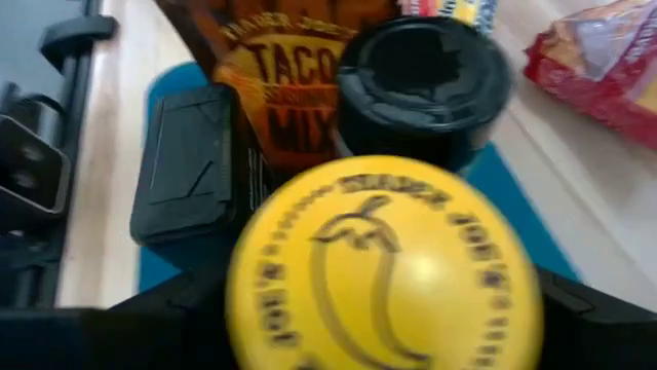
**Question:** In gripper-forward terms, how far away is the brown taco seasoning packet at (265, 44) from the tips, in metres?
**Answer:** Close to 0.025 metres.

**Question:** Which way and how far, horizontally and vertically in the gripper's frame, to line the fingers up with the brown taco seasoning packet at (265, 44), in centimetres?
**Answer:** Go 3.2 centimetres left and 6.1 centimetres up.

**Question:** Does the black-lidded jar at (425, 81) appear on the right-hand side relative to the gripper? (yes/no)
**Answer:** yes

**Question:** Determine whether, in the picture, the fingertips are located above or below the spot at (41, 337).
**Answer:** The fingertips appear above the spot at (41, 337) in the picture.

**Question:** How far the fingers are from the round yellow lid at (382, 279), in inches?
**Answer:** My estimate: 2.2 inches.

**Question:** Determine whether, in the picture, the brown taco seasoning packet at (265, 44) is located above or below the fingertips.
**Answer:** The brown taco seasoning packet at (265, 44) appears above the fingertips in the picture.

